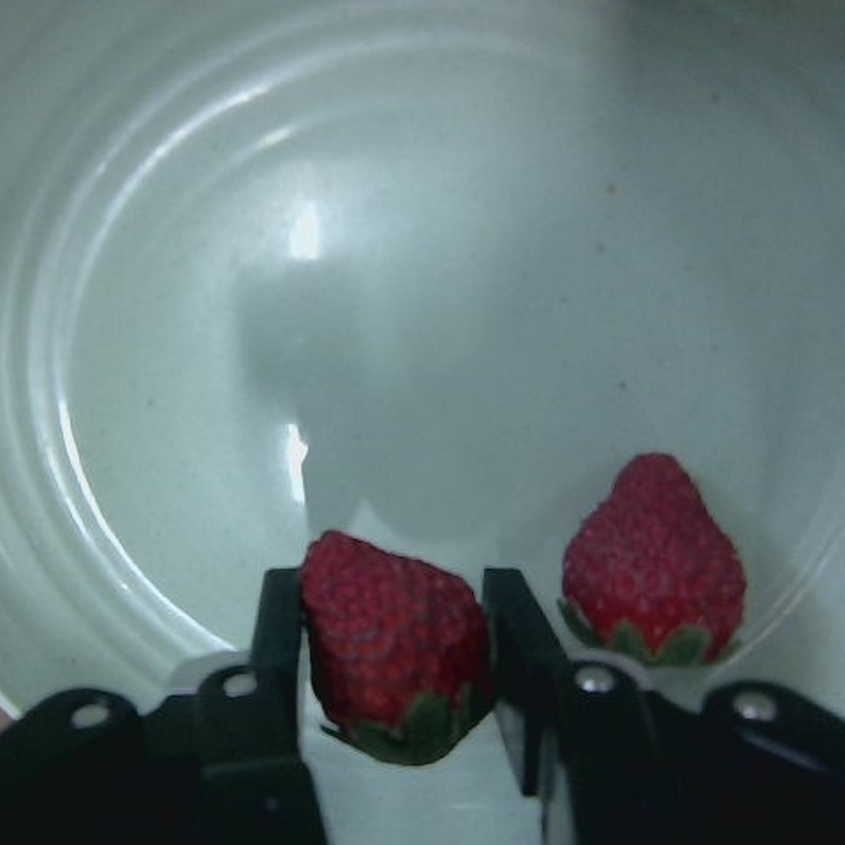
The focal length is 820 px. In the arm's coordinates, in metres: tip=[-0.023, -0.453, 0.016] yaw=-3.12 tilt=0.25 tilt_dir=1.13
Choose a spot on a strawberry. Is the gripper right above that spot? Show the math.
Strawberry: at (396, 639)
Going straight down, the gripper lands at: (395, 619)
Error right in the image ≈ 0.002 m
Error up in the image ≈ 0.015 m, after correcting for the viewing angle (in raw pixels, the point is below the landing spot)
Image right, in the arm's axes = (cos(yaw), sin(yaw)) = (cos(-3.12), sin(-3.12)) = (-1.000, -0.022)
Image up, in the arm's axes = (-sin(yaw), cos(yaw)) = (0.022, -1.000)
Move = error right × image right + error up × image up = 0.002 × (-1.000, -0.022) + 0.015 × (0.022, -1.000) = (-0.002, -0.015) m
New position = tip + move = (-0.023, -0.453) + (-0.002, -0.015) = (-0.025, -0.468) m
Length of the move = √((-0.002)² + (-0.015)²) = 0.015 m
Lined up (within 0.02 m)? 0.015 < 0.02, so yes
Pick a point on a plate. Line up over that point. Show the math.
Plate: at (411, 335)
Going straight down, the gripper lands at: (395, 619)
Error right in the image ≈ 0.002 m
Error up in the image ≈ 0.054 m
Image right, in the arm's axes = (cos(yaw), sin(yaw)) = (cos(-3.12), sin(-3.12)) = (-1.000, -0.022)
Image up, in the arm's axes = (-sin(yaw), cos(yaw)) = (0.022, -1.000)
Move = error right × image right + error up × image up = 0.002 × (-1.000, -0.022) + 0.054 × (0.022, -1.000) = (-0.001, -0.054) m
New position = tip + move = (-0.023, -0.453) + (-0.001, -0.054) = (-0.024, -0.507) m
Length of the move = √((-0.001)² + (-0.054)²) = 0.054 m
Already lined up (within 0.02 m)? 0.054 ≥ 0.02, so no
